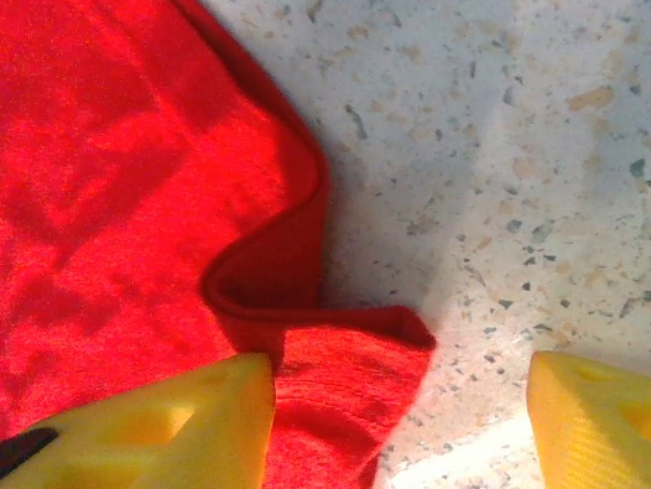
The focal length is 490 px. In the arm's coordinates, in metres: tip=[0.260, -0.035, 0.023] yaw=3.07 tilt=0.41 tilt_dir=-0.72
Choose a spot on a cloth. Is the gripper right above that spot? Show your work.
Cloth: pixel (161, 194)
Spot straight below the gripper: (408, 363)
Error right in the picture: about -0.065 m
Error up in the picture: about 0.029 m
Picture right, in the arm's axes = (cos(yaw), sin(yaw)) = (cos(3.07), sin(3.07)) = (-0.997, 0.072)
Picture up, in the arm's axes = (-sin(yaw), cos(yaw)) = (-0.072, -0.997)
Move = error right * picture right + error up * picture up = -0.065 * (-0.997, 0.072) + 0.029 * (-0.072, -0.997) = (0.063, -0.034) m
New position = tip + move = (0.260, -0.035) + (0.063, -0.034) = (0.323, -0.069) m
Distance to move = sqrt(0.063^2 + (-0.034)^2) = 0.072 m
Lined up (within 0.02 m)? 0.072 >= 0.02, so no
